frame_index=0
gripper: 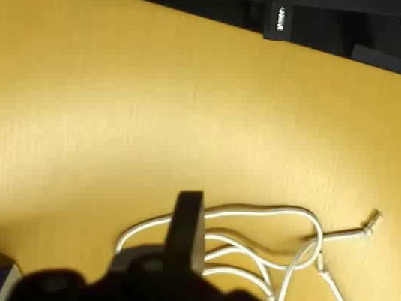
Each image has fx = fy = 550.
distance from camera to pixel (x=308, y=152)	55 centimetres
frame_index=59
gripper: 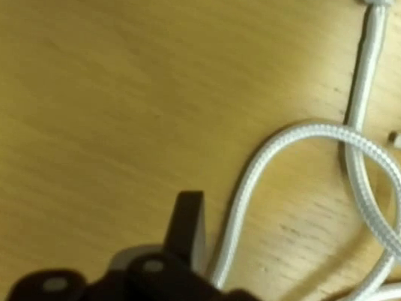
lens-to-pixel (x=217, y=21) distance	21 centimetres
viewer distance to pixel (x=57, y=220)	23 centimetres
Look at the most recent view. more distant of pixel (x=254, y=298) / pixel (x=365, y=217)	Pixel (x=365, y=217)
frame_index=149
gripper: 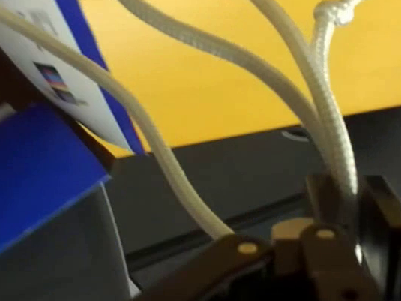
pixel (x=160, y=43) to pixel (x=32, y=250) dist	30 centimetres
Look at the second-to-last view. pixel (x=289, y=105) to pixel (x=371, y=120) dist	3 centimetres
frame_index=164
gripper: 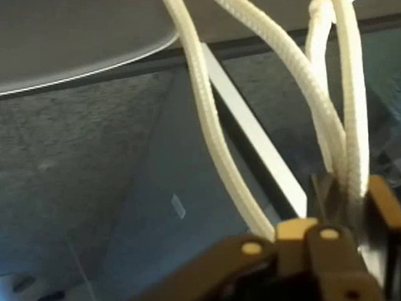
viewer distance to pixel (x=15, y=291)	329 centimetres
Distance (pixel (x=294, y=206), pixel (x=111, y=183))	167 centimetres
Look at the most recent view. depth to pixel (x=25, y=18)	68 centimetres
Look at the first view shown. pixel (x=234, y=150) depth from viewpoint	55 centimetres
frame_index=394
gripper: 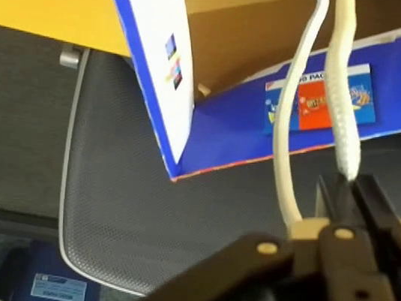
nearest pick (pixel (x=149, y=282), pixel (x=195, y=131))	Pixel (x=195, y=131)
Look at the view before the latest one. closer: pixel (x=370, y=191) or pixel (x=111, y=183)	Pixel (x=370, y=191)
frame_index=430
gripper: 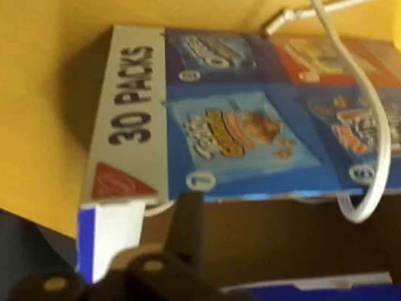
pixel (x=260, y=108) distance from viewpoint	32 centimetres
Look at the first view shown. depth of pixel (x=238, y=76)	53 centimetres
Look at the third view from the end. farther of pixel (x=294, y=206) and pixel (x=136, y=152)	Pixel (x=136, y=152)
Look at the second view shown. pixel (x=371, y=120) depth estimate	21 centimetres
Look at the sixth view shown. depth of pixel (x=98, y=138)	30 centimetres
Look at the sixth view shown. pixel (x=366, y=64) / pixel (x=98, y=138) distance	21 centimetres
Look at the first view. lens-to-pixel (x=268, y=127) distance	54 centimetres
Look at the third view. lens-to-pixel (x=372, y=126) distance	139 centimetres
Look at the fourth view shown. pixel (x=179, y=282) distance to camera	11 centimetres
